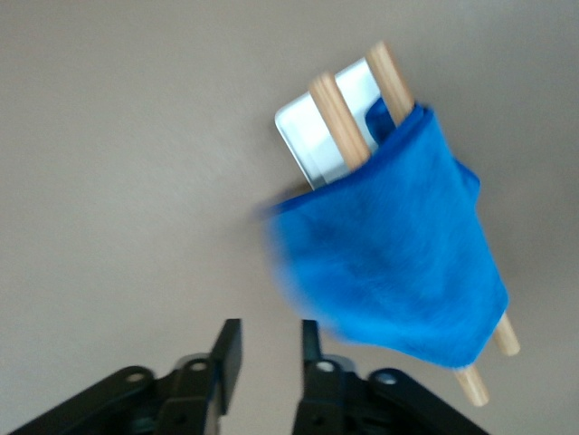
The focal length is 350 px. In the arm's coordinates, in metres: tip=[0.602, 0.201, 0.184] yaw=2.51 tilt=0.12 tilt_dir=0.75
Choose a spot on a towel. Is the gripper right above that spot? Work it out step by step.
Towel: at (383, 256)
Spot straight below the gripper: (286, 245)
Error right in the image ≈ 0.062 m
Error up in the image ≈ 0.032 m, after correcting for the viewing angle (in raw pixels, the point is below the landing spot)
Image right, in the arm's axes = (cos(yaw), sin(yaw)) = (cos(2.51), sin(2.51)) = (-0.807, 0.590)
Image up, in the arm's axes = (-sin(yaw), cos(yaw)) = (-0.590, -0.807)
Move = error right × image right + error up × image up = 0.062 × (-0.807, 0.590) + 0.032 × (-0.590, -0.807) = (-0.069, 0.011) m
New position = tip + move = (0.602, 0.201) + (-0.069, 0.011) = (0.533, 0.212) m
Distance to move = √((-0.069)² + 0.011²) = 0.070 m
Lined up (within 0.02 m)? 0.070 ≥ 0.02, so no
